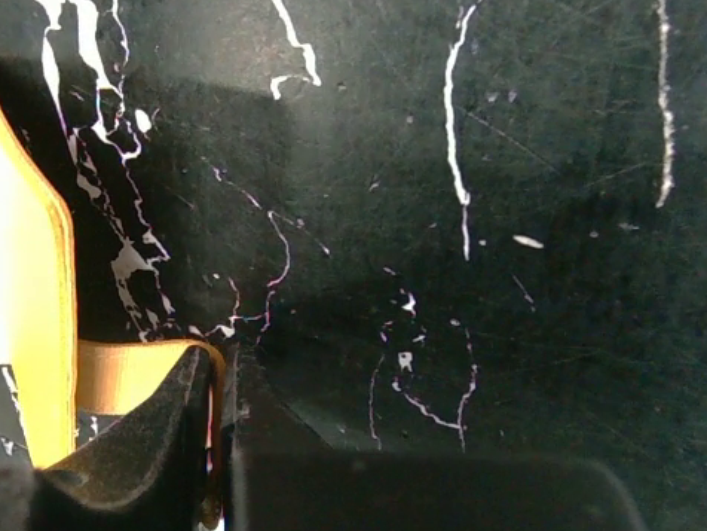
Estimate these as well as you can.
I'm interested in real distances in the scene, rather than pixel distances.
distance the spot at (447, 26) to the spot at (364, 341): 0.063 meters
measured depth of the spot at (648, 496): 0.121 meters
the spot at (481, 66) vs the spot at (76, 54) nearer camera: the spot at (481, 66)
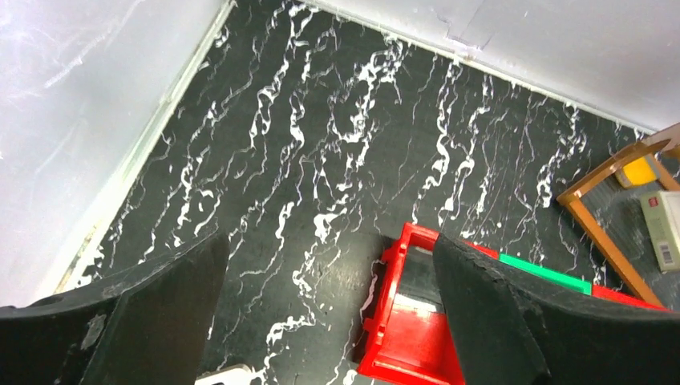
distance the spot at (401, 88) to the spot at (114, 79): 0.394 meters
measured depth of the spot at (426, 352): 0.440 meters
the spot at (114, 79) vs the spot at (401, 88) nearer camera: the spot at (114, 79)
